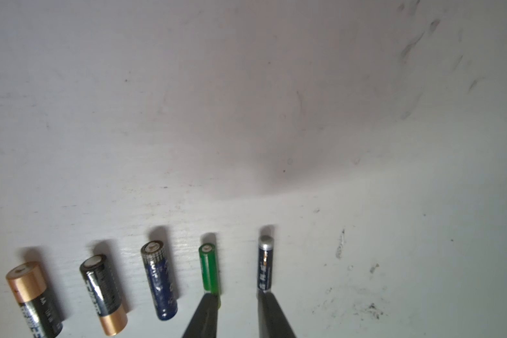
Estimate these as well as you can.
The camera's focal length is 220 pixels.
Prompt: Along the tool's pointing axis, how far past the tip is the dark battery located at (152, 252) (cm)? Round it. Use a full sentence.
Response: To be level with the dark battery located at (152, 252), the gripper must still advance 3 cm.

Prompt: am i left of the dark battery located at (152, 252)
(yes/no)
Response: No.

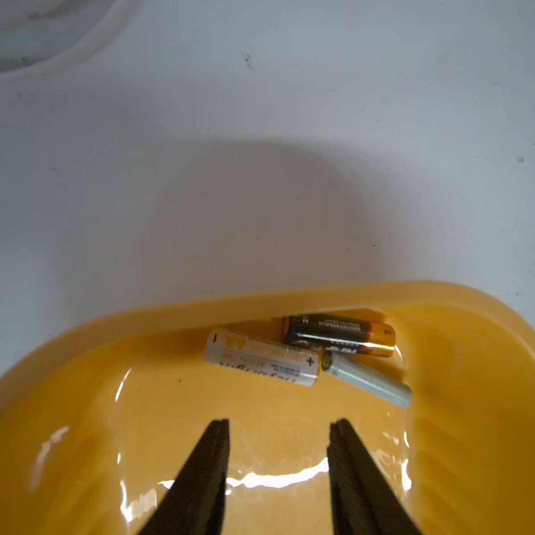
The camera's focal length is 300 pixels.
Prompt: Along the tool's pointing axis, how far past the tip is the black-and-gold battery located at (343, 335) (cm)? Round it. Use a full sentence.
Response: To be level with the black-and-gold battery located at (343, 335), the gripper must still advance 4 cm.

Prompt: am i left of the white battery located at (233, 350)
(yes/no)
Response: No.

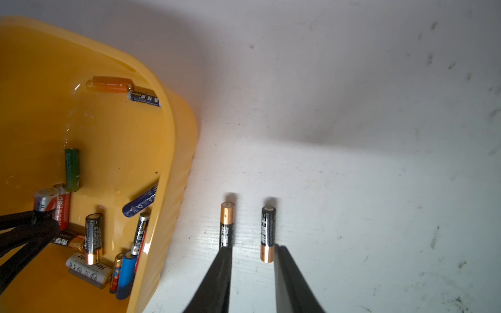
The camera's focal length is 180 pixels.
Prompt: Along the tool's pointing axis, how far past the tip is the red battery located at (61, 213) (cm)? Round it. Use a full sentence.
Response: To be level with the red battery located at (61, 213), the gripper must still advance 8 cm.

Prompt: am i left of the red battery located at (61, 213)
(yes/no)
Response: No.

